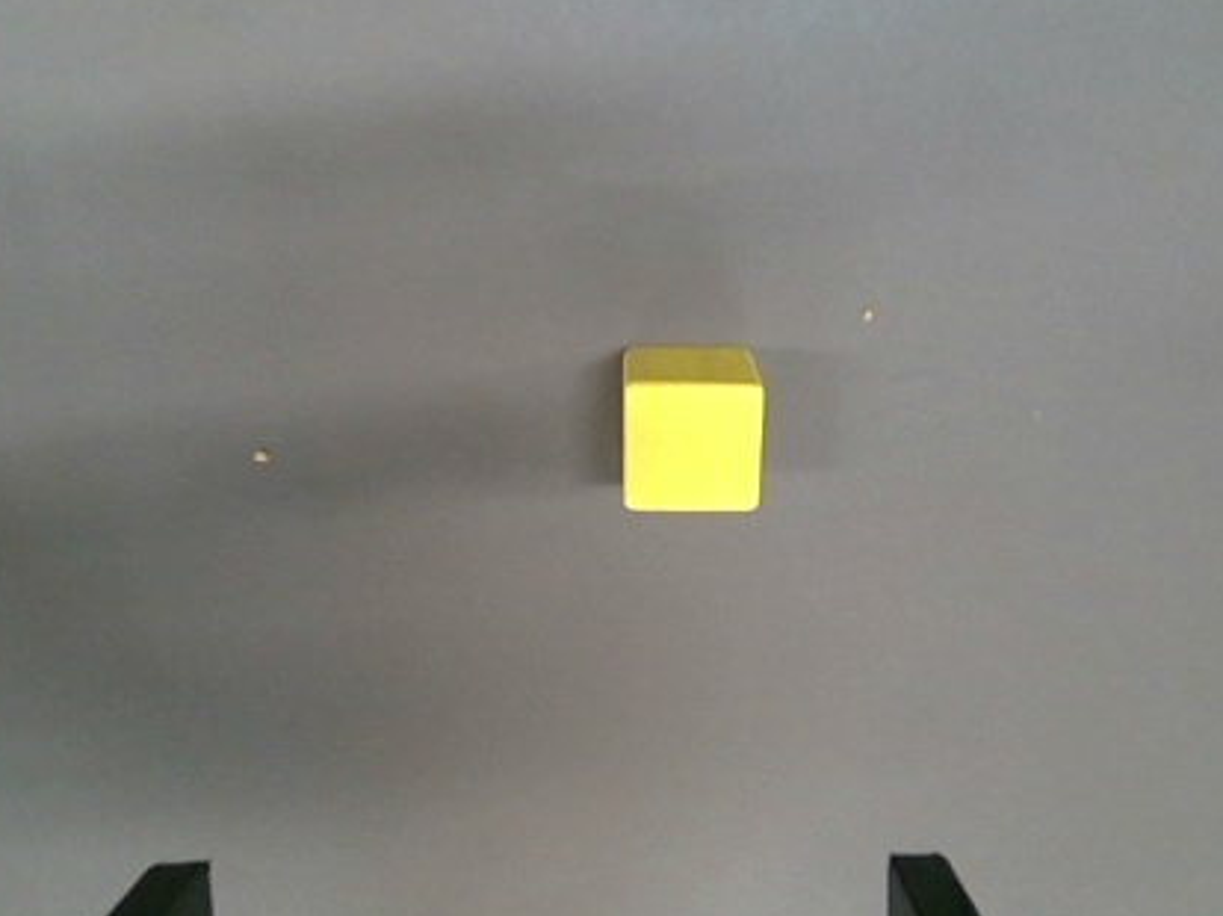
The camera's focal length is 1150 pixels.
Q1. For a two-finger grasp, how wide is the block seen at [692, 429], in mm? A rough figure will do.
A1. about 51 mm

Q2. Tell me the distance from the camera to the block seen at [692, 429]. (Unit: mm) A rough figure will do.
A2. about 411 mm

